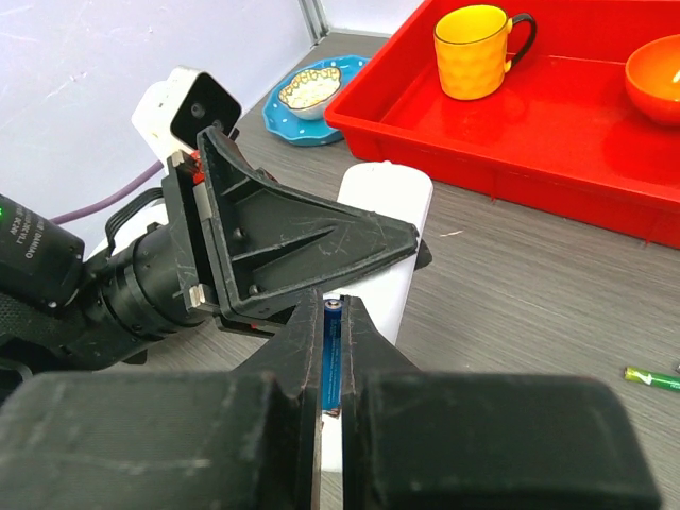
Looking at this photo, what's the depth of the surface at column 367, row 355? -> Estimated at 9.0 centimeters.
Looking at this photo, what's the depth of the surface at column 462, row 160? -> Estimated at 42.3 centimeters.
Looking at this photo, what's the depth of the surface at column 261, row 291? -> Estimated at 18.3 centimeters.
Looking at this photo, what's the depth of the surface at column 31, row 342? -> Estimated at 21.6 centimeters.
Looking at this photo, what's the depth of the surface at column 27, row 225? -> Estimated at 18.6 centimeters.
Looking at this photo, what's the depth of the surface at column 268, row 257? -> Estimated at 18.6 centimeters.
